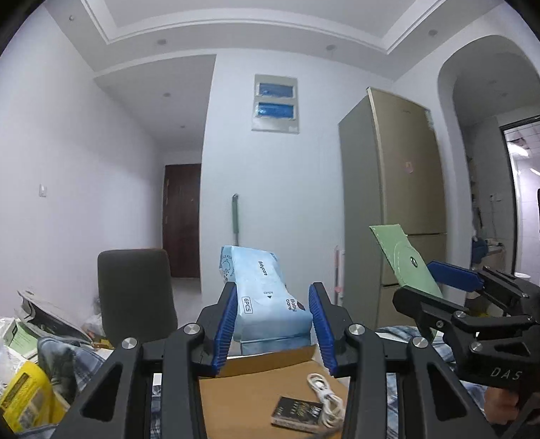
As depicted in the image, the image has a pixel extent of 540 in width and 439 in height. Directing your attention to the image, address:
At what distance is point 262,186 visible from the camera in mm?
1383

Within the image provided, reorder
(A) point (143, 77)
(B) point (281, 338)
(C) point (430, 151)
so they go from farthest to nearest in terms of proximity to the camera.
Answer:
(A) point (143, 77) → (C) point (430, 151) → (B) point (281, 338)

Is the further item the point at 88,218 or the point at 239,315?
the point at 88,218

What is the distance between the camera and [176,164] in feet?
12.713

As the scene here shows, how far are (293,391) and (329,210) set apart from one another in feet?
4.169

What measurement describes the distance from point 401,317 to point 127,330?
4.599ft

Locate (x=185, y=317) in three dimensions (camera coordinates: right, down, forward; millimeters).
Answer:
(-993, 1134, 2230)

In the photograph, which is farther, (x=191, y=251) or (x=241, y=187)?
(x=191, y=251)

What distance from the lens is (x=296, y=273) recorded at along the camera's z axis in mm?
1383

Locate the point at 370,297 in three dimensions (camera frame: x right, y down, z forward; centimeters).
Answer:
(55.1, 42.0, 104.9)

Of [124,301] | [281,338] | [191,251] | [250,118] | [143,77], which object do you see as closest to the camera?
[281,338]

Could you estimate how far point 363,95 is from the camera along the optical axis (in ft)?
5.038

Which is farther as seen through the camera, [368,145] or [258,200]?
[258,200]

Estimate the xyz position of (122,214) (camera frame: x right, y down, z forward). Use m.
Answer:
(-1.865, -0.088, 2.292)

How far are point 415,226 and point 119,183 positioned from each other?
2.930 meters

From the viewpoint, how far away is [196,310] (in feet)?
8.108

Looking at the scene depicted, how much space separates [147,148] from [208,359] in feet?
11.987

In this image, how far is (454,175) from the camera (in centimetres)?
112.3

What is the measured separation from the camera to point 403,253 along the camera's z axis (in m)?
0.143

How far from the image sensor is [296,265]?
1386mm

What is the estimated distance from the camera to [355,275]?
4.080ft

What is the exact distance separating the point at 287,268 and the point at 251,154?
2.552 feet

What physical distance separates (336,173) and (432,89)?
1.176 m
